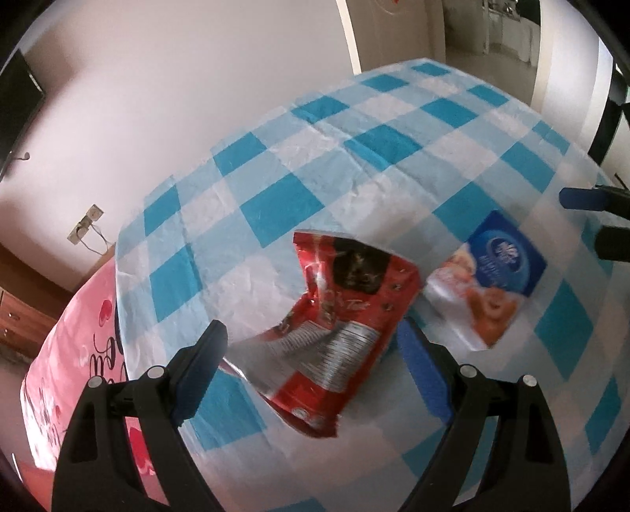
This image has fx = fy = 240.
Operator: Distance between the crumpled red snack wrapper at (334, 335) and the blue tissue pack at (492, 276) please
Robot: approx. 9.0 centimeters
Operator: How far into the scene is the blue tissue pack at (492, 276), counting from the camera?
Robot: approx. 10.1 centimeters
Operator: Say whether the crumpled red snack wrapper at (334, 335) is located less than 5.6 centimeters from the camera that shot this. Reply YES or NO.
Robot: NO
Operator: I'm checking: the blue-checked tabletop at (393, 165) further than 26 centimeters from the camera? Reply YES or NO.
Robot: NO
Operator: Pixel (179, 312) vs pixel (206, 209): is the first one farther from the camera? Reply YES or NO.
Robot: NO
